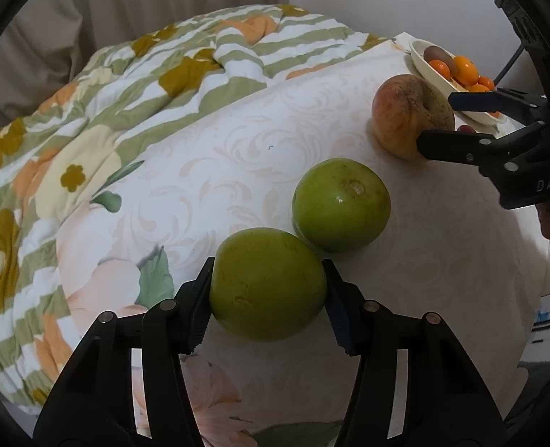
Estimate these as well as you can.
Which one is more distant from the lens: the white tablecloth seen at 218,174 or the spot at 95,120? the spot at 95,120
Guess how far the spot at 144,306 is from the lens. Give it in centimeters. approx. 11.8 centimeters
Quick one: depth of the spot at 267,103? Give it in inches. approx. 7.0 inches
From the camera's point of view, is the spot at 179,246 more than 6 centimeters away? yes
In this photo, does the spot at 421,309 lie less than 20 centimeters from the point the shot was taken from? yes
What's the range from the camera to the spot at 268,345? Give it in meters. approx. 0.114 meters
